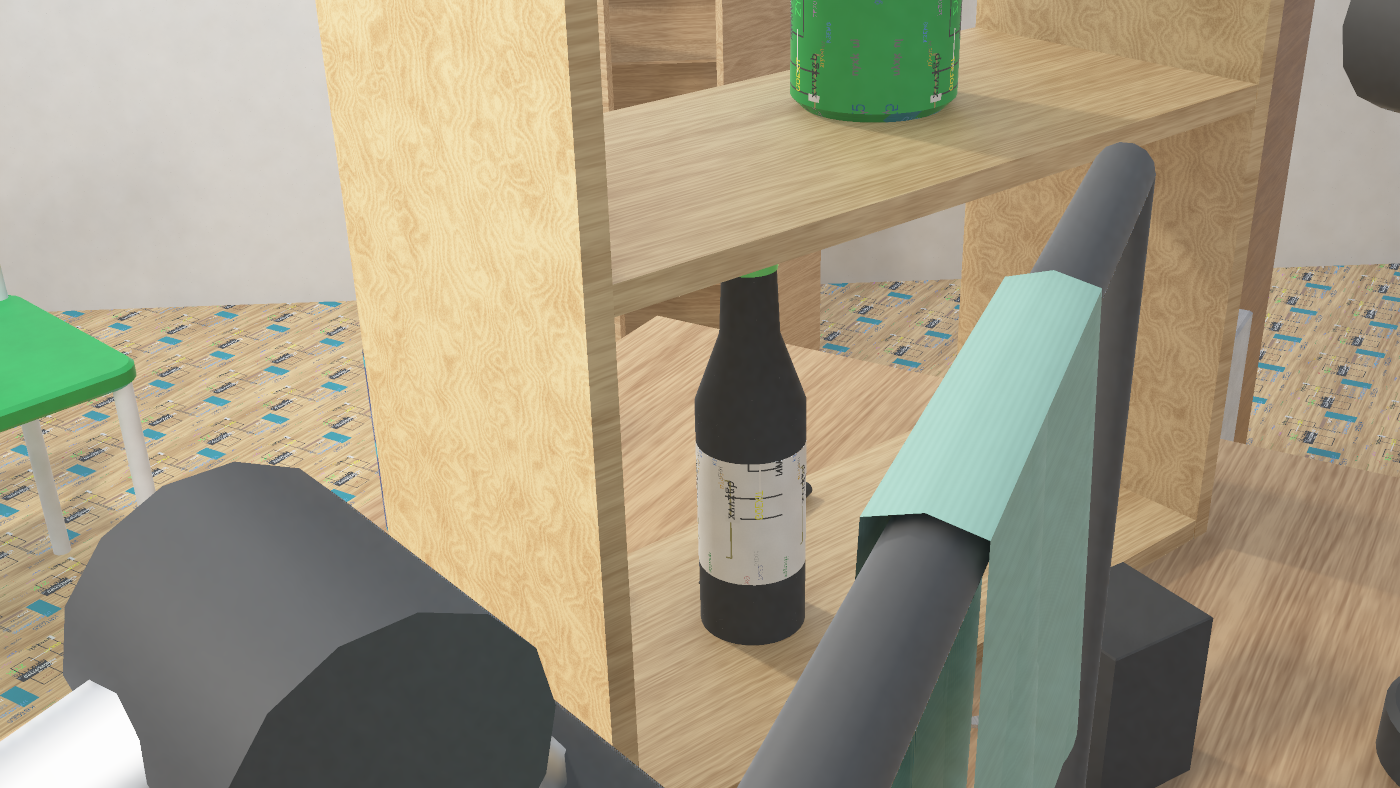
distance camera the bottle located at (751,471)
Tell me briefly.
Looks like 0.774 m.

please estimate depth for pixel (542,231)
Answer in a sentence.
It's 0.570 m away.

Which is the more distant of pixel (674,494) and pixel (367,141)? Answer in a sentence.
Pixel (674,494) is further away.

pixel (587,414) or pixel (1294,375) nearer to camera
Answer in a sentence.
I'd say pixel (587,414).

